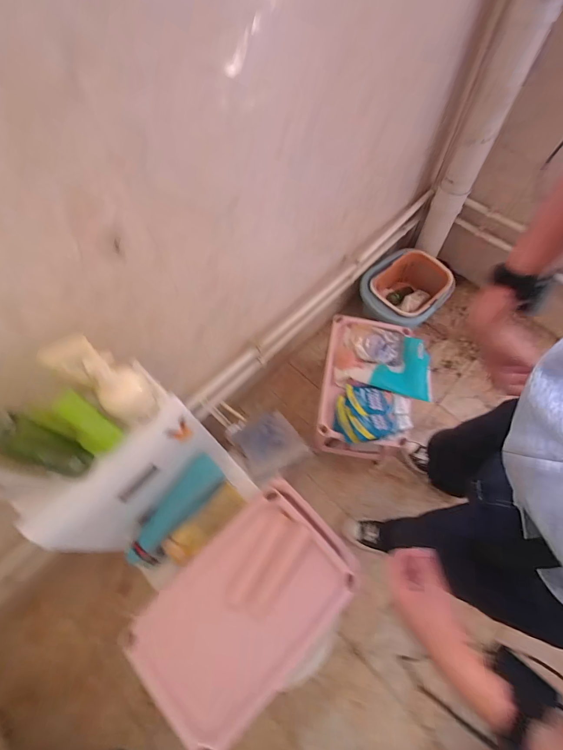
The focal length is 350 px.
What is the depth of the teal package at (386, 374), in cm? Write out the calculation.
Edges: (338, 353), (430, 374)
Actual span ≈ 32.9 cm
Span in pixels = √((430 - 338)² + (374 - 353)²) = 94 px
Depth = focal length × actual span / span in pixels = 350 × 32.9 / 94 = 122.5 cm
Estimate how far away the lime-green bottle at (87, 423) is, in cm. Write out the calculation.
Edges: (56, 399), (114, 447)
Actual span ≈ 12.8 cm
Span in pixels = √((114 - 56)² + (447 - 399)²) = 75 px
Depth = focal length × actual span / span in pixels = 350 × 12.8 / 75 = 59.7 cm
